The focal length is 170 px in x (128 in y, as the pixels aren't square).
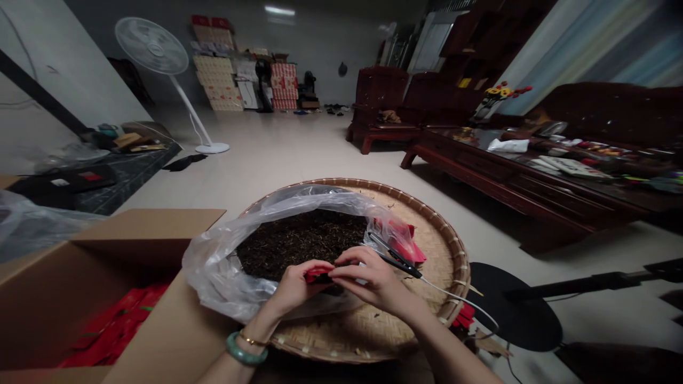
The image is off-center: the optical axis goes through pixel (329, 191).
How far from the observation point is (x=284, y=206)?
414 mm

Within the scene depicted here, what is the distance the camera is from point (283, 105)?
169.08 inches

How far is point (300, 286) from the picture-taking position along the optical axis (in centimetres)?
28.8

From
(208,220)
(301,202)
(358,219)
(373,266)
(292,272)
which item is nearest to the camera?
(373,266)

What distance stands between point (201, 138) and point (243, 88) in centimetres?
277.7

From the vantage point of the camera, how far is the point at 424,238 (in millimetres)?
555

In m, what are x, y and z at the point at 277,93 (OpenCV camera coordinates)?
(-1.258, -3.153, 4.039)

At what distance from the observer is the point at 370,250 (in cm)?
28.1

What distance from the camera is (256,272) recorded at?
36.6 centimetres

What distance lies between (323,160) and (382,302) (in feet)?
5.904

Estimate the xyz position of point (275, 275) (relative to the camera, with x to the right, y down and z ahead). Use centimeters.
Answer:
(-12.3, 25.4, 38.0)

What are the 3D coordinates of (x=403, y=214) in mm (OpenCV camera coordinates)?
(292, 121, 658)

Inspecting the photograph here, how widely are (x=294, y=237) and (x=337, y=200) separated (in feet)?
0.604

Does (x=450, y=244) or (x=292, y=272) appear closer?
(x=292, y=272)

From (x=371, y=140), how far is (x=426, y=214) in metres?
1.616

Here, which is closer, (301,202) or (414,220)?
(301,202)

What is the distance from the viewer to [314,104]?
173.48 inches

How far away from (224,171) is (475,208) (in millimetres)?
2358

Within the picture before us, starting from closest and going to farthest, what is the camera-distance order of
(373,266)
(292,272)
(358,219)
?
(373,266), (292,272), (358,219)

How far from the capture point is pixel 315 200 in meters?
0.443

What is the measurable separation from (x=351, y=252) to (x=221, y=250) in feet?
1.023

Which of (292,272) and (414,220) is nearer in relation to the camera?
(292,272)

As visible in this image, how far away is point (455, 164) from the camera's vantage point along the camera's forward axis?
50.00 inches
